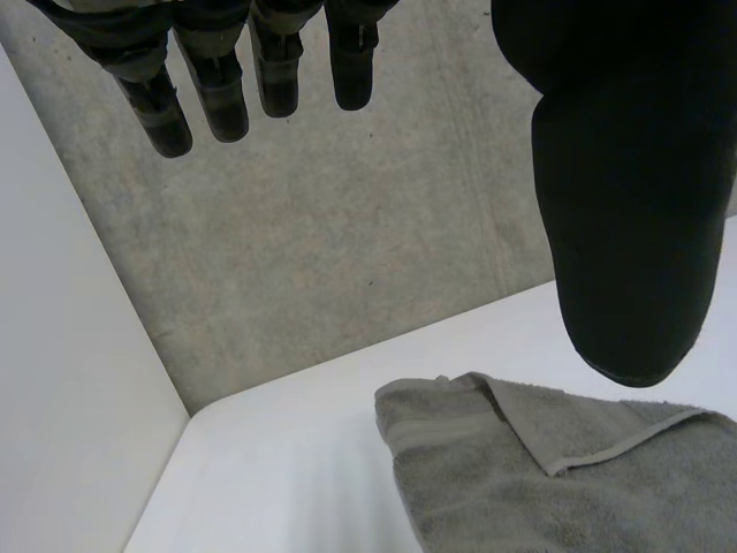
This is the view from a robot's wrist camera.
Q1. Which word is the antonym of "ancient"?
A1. Modern

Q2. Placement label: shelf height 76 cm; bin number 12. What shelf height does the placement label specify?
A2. 76 cm

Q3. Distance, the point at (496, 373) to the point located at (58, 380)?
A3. 0.497 m

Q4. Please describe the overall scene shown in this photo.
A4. A grey towel with a folded-over corner rests on a plain white surface, beside a mottled grey area resembling concrete. Dark robotic fingers extend into the view from the top, and a large, dark, rounded digit occupies the right side. A pale, flat surface runs along the left edge.

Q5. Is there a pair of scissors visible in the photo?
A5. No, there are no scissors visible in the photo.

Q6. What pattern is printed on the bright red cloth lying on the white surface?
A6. The cloth on the white surface is grey rather than red, and it has no printed pattern.

